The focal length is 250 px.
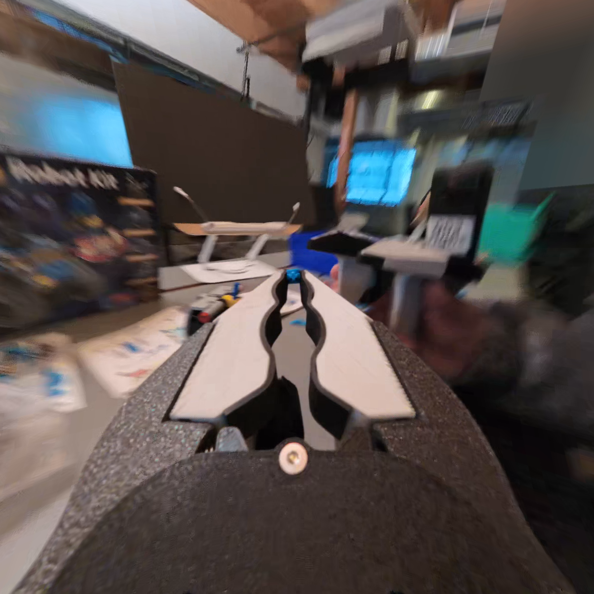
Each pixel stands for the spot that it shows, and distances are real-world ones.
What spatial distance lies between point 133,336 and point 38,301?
133 mm

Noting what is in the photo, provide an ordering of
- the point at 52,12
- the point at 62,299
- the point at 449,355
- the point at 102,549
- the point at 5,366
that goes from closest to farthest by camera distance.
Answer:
the point at 102,549 → the point at 449,355 → the point at 5,366 → the point at 62,299 → the point at 52,12

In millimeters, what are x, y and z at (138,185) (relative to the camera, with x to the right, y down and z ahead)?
(-244, -171, 382)

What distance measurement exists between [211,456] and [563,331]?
0.311 metres

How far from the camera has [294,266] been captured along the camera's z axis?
79.7 cm

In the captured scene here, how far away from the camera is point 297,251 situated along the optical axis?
0.768 meters

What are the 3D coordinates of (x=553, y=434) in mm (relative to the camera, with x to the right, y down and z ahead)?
(222, 119, 216)

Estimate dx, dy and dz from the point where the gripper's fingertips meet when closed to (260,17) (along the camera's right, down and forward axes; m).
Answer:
(-0.538, -4.156, 3.570)

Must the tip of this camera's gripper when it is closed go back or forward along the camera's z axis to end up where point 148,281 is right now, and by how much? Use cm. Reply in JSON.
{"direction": "forward", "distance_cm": 29.9}

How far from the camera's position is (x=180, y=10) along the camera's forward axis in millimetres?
3054

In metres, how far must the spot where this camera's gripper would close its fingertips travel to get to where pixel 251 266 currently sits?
0.619

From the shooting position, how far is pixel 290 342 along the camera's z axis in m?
0.374

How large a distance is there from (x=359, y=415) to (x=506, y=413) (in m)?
0.262

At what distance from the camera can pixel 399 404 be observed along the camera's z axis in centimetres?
6.6

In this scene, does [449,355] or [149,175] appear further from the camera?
[149,175]

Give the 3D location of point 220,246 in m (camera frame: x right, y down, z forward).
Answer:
(-0.937, -0.625, 3.060)

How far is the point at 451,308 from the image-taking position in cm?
20.8

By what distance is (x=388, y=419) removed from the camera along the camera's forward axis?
0.063 m

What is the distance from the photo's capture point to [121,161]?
10.851 feet

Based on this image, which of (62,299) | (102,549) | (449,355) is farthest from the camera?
(62,299)

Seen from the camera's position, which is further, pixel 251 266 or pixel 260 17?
pixel 260 17

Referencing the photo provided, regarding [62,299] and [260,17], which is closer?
[62,299]

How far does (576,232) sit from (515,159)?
10.830ft

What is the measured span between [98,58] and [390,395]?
461.1 cm

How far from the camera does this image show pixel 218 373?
75 millimetres

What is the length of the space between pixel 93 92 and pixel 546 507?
4576 mm

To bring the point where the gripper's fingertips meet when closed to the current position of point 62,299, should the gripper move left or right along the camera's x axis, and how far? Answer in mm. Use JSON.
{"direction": "left", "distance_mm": 337}
